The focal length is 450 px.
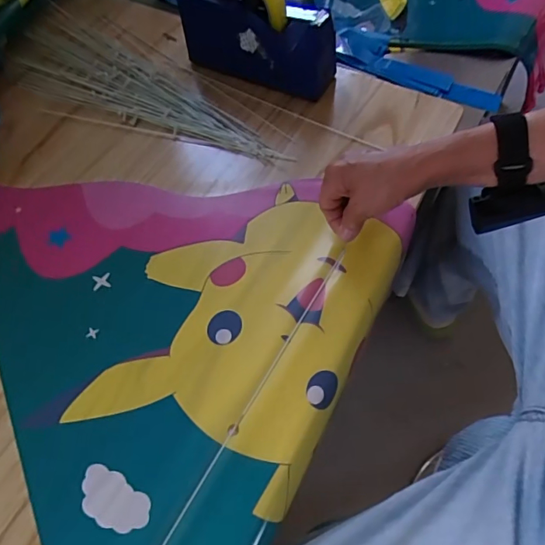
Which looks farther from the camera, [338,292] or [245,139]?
[245,139]

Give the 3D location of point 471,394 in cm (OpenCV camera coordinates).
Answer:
(42.4, 26.0, 92.1)

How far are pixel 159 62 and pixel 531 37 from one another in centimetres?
61.2

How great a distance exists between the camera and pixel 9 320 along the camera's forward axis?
48.4 centimetres

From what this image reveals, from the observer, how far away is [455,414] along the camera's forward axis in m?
0.92

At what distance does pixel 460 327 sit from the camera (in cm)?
91.4

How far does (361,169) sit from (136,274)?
0.26 m

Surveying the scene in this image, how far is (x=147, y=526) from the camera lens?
1.236ft

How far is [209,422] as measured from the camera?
1.361ft

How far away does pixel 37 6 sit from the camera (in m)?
0.72

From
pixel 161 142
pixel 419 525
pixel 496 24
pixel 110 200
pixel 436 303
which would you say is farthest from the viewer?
pixel 436 303

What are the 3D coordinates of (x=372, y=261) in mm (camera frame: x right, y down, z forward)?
(108, -11, 475)

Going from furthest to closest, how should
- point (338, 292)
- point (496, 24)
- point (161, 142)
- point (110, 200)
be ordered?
point (496, 24) → point (161, 142) → point (110, 200) → point (338, 292)

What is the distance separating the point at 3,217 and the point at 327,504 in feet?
2.19

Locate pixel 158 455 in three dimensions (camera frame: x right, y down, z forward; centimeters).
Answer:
(-10.1, 16.4, 40.6)

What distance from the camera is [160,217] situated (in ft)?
1.76

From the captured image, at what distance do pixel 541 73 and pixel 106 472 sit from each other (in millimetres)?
885

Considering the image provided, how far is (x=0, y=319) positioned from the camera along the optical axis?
0.48 metres

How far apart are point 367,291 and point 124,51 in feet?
1.64

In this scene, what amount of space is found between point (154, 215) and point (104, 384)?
199 mm

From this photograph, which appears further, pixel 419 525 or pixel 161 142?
pixel 161 142

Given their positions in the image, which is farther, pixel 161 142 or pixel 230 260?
pixel 161 142

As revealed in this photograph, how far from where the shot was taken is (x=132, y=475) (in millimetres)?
400
